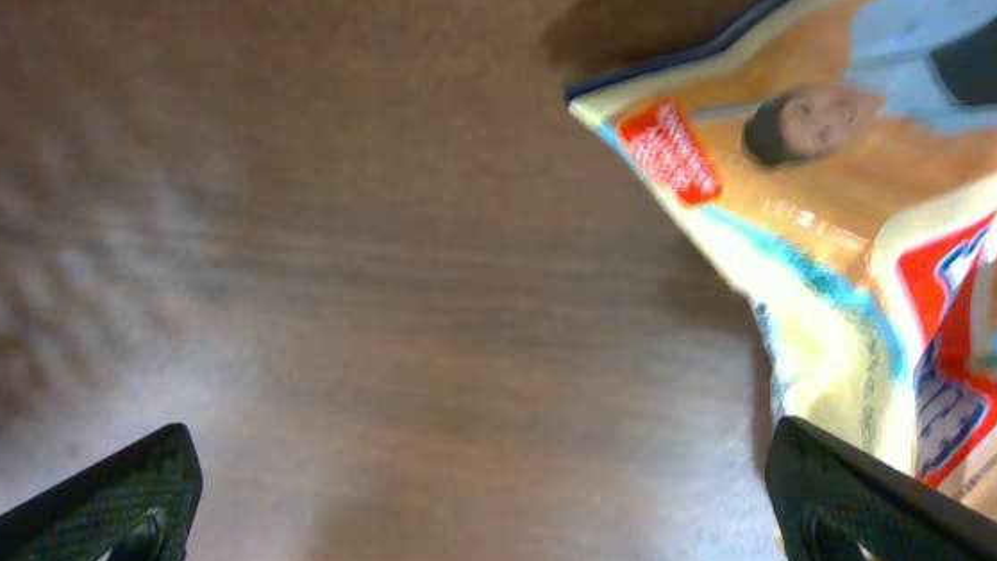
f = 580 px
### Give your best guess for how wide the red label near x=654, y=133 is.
That'd be about 0.015 m.

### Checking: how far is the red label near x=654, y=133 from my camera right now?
I'd estimate 0.144 m.

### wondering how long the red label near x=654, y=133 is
0.026 m end to end.

